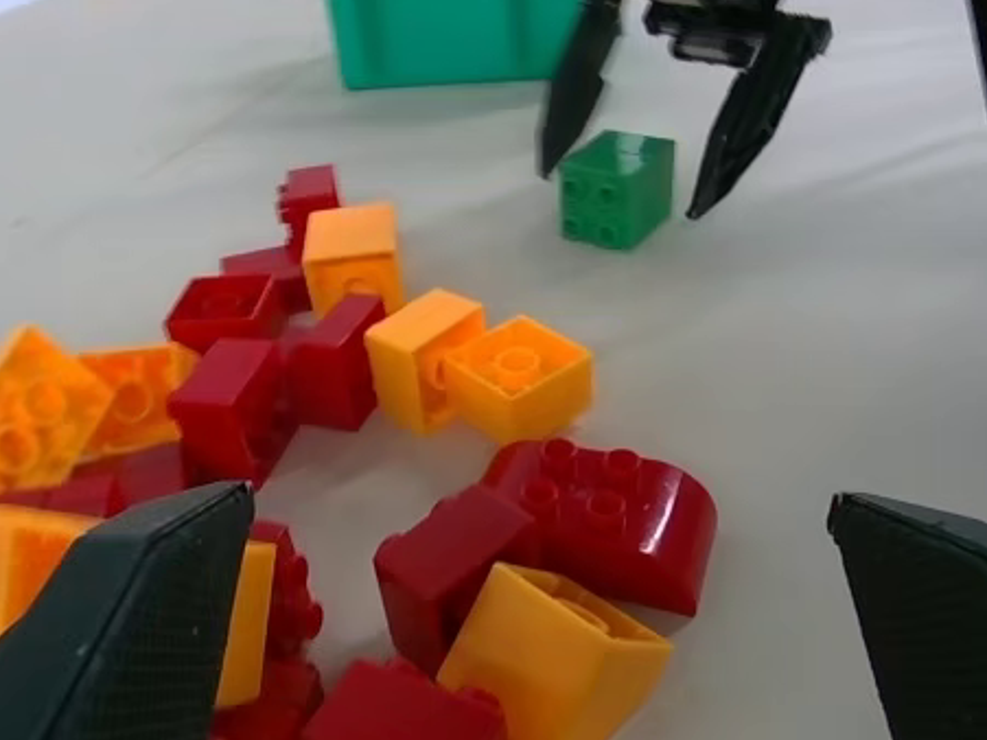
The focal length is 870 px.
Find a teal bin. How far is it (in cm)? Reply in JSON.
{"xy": [430, 9], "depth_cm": 45.3}
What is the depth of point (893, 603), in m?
0.089
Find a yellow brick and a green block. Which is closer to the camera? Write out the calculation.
Yellow brick: at (517, 382), depth ~ 23.0 cm
Green block: at (616, 180), depth ~ 30.6 cm
Comparison: 23.0 < 30.6
Answer: yellow brick
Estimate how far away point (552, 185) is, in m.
0.375
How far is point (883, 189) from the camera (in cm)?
34.4
